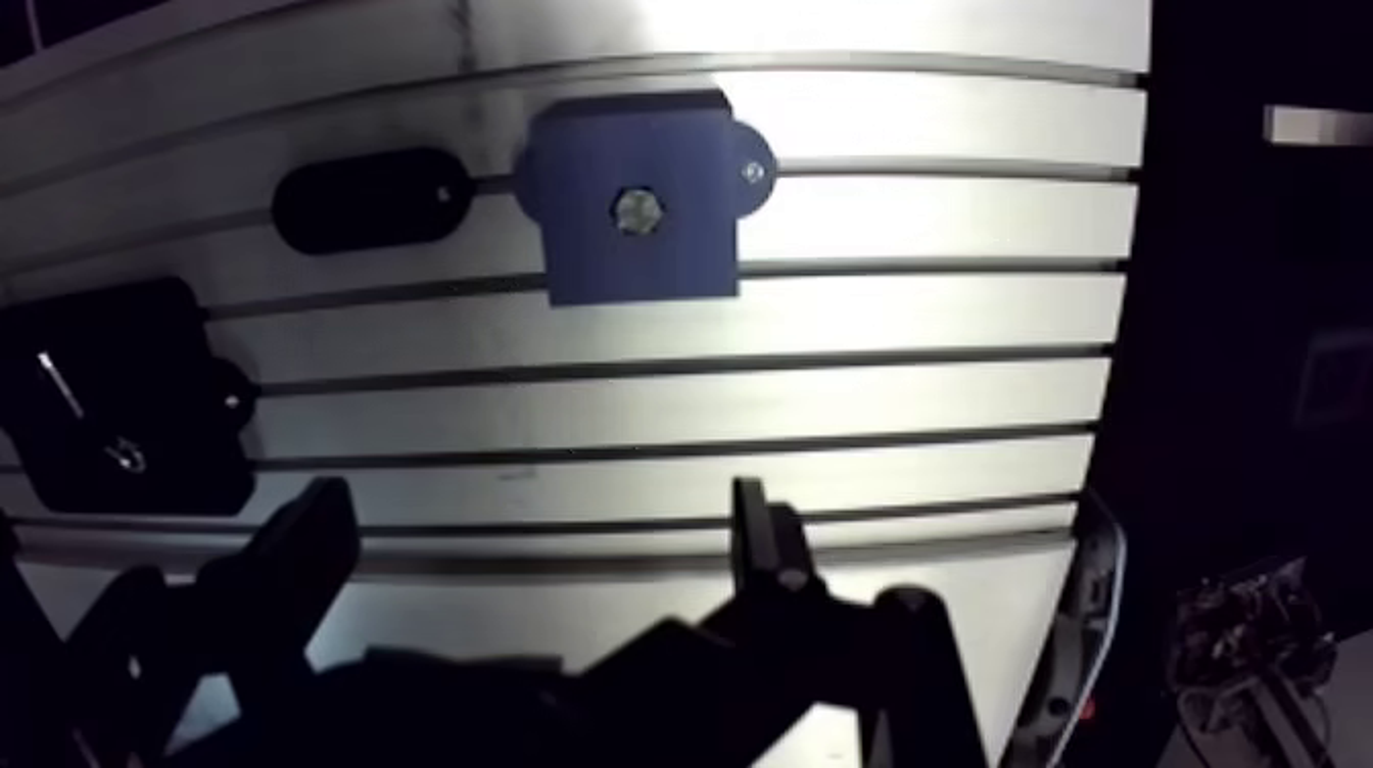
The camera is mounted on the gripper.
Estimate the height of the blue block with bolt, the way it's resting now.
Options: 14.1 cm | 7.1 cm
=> 7.1 cm
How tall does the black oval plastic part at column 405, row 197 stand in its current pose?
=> 1.5 cm.
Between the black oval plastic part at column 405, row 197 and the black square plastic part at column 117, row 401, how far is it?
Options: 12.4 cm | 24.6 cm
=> 24.6 cm
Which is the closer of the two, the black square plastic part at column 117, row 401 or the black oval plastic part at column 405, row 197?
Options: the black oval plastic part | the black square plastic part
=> the black oval plastic part
